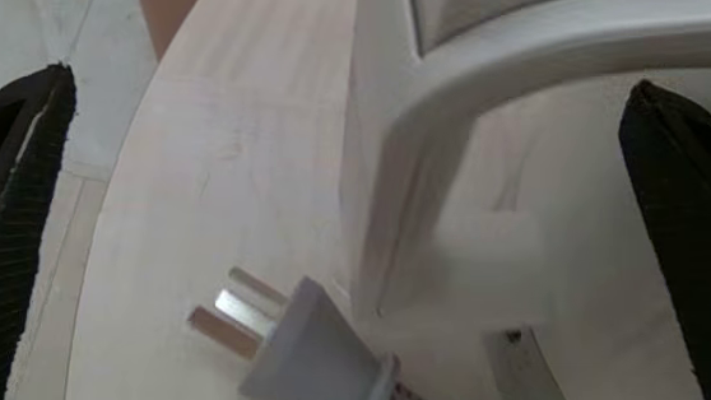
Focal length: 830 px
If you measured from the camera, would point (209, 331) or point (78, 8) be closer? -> Point (209, 331)
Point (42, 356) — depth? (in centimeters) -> 102.2 cm
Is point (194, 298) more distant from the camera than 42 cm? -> No
